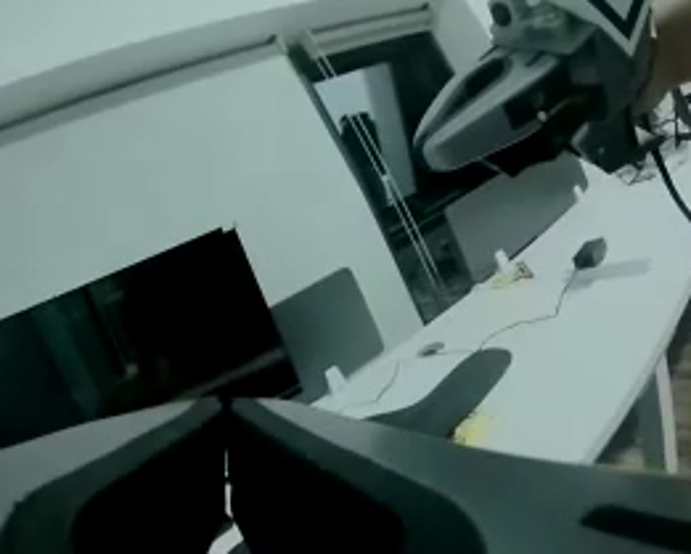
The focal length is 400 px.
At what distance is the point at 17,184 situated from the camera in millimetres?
775

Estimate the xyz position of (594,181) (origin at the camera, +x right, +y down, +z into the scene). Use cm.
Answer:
(100.0, -33.8, 153.3)

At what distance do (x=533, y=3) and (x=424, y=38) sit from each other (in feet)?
5.526

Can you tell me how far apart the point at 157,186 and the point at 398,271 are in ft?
2.551

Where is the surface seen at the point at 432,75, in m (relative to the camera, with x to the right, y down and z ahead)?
(0.432, -0.887, 1.715)

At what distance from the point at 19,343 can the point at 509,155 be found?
2.431ft

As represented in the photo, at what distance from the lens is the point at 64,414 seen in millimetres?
588

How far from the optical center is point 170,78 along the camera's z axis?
993mm

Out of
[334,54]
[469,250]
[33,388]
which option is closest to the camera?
[33,388]

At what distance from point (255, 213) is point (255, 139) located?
0.229m

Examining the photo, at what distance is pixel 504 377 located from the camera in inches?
28.62

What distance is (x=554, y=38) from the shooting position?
21.6 cm

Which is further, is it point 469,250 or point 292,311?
point 469,250

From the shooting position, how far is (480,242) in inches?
47.10

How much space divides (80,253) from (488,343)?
972 mm

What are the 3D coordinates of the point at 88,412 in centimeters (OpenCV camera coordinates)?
(-43.6, 26.0, 61.0)

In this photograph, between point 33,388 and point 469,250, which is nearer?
point 33,388

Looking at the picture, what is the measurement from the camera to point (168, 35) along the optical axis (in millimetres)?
862

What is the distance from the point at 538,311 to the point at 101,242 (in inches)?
40.95

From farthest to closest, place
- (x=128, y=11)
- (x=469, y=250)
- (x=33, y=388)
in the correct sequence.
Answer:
(x=469, y=250)
(x=128, y=11)
(x=33, y=388)

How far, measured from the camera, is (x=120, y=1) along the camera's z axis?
0.795 meters

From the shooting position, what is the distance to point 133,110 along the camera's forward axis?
93.6 cm

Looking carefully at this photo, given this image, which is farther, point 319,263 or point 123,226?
point 319,263
